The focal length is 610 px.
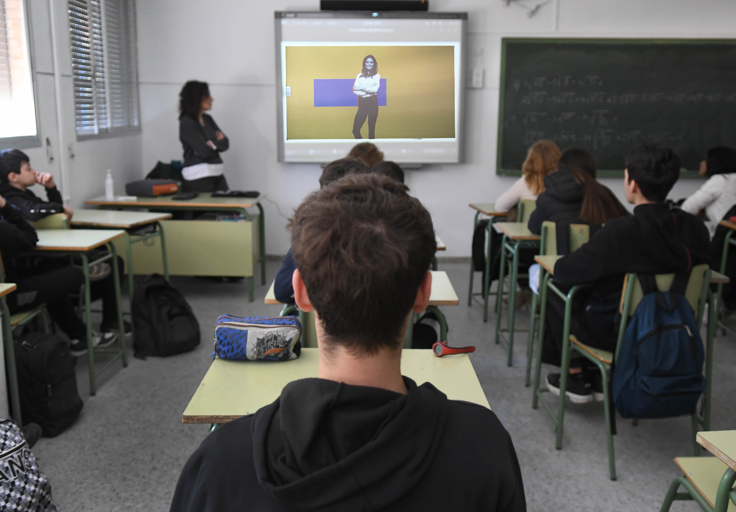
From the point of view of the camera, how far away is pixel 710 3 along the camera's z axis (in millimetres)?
5297

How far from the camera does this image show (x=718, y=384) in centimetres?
318

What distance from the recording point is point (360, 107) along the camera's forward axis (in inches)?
214

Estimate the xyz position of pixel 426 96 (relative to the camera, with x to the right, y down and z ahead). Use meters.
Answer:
(0.52, -1.42, 5.41)

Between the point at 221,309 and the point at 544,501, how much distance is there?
2.73 meters

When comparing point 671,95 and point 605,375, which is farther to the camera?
point 671,95

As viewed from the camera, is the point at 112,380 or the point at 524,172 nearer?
the point at 112,380

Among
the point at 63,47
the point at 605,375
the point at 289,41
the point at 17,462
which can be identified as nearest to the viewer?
the point at 17,462

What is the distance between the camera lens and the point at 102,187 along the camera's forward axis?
4.61m

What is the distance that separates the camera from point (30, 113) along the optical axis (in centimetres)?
355

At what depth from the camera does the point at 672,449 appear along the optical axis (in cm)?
253

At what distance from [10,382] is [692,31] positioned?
572 cm

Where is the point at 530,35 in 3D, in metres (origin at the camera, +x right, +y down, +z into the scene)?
(1.42, -1.93, 5.32)

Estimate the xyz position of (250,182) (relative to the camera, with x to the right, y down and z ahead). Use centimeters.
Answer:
(-108, -68, 563)

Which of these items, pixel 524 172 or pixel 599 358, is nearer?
pixel 599 358

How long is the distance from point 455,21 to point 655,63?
5.91ft

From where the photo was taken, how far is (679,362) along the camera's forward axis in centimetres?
208

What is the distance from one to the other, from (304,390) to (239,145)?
16.8 feet

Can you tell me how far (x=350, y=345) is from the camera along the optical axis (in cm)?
73

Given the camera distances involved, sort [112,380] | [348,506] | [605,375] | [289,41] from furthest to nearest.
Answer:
[289,41]
[112,380]
[605,375]
[348,506]

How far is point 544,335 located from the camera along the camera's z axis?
313 centimetres

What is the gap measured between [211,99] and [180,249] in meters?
1.31

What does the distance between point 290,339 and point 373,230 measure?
0.98m
